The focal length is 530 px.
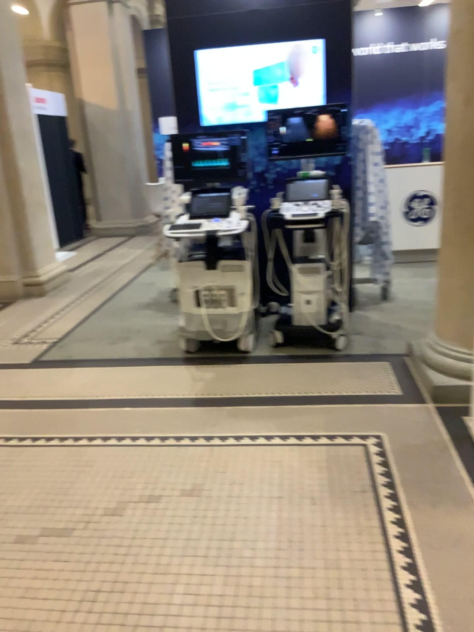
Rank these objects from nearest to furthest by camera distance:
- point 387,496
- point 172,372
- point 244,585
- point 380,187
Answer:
point 244,585
point 387,496
point 172,372
point 380,187

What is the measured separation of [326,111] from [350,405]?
7.56ft

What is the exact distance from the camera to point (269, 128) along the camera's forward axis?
4.02 metres

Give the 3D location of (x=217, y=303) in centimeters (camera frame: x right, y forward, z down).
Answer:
(-14, 394, -4)

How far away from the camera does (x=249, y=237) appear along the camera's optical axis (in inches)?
160

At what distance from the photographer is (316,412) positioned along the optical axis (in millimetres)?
2949

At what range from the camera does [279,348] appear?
3828mm

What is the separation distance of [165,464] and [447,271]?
1.83 metres

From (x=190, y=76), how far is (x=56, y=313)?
7.92 ft

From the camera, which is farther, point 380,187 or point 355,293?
point 355,293

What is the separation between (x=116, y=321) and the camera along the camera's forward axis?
4.68 meters

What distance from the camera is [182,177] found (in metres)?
3.81

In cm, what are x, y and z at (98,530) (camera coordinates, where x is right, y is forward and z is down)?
(-56, 215, 90)

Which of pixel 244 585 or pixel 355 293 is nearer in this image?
pixel 244 585

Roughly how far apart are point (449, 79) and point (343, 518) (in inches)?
85.1

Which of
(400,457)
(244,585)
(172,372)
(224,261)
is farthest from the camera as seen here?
(224,261)

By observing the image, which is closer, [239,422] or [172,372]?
[239,422]

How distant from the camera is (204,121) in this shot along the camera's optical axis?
417 centimetres

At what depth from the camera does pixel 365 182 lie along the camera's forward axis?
4.22 metres

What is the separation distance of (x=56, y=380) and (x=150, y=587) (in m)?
2.05

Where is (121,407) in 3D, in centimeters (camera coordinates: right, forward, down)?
(-69, 318, 59)

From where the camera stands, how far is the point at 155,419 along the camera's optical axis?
300 centimetres

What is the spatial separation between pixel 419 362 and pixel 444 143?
1.35 metres
